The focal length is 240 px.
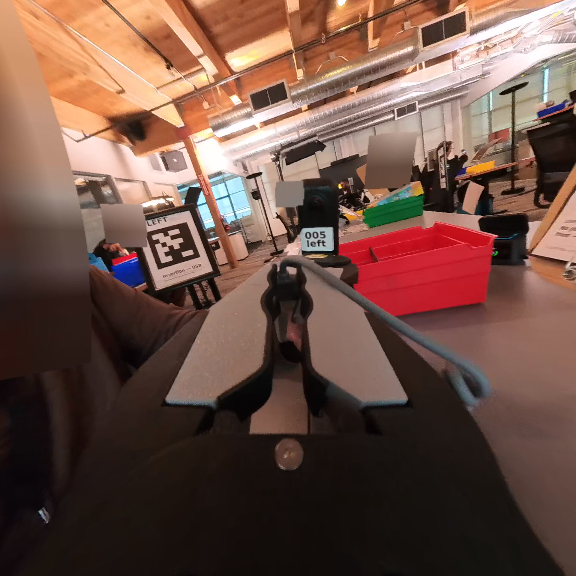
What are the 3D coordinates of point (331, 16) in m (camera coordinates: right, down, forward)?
(0.639, -4.007, 3.565)

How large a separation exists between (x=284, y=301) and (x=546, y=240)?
299mm

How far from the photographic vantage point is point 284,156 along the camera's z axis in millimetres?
1702

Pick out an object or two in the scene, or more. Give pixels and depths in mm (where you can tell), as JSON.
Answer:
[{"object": "black case", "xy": [505, 237], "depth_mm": 459}, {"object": "green bin", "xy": [392, 212], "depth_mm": 1233}, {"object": "red bin", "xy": [421, 268], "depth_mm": 354}, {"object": "grey cable", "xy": [389, 318]}]

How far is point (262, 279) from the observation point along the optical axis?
11.6 cm

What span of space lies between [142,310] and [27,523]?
0.894 ft

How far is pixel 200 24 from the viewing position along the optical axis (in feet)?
10.171

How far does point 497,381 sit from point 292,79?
5645mm

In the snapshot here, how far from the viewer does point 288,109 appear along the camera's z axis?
4.257 meters

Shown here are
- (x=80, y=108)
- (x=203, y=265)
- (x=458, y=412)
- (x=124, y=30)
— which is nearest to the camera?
(x=458, y=412)

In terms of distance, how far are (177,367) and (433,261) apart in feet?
1.217

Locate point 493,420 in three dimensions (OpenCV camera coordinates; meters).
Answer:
(0.176, 0.113, 0.207)

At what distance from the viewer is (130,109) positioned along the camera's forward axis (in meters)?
4.156

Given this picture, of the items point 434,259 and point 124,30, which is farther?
point 124,30

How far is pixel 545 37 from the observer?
4.285m

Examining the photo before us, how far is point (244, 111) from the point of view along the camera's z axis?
4.097 m

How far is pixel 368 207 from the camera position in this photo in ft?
4.143

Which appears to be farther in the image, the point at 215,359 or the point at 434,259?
the point at 434,259
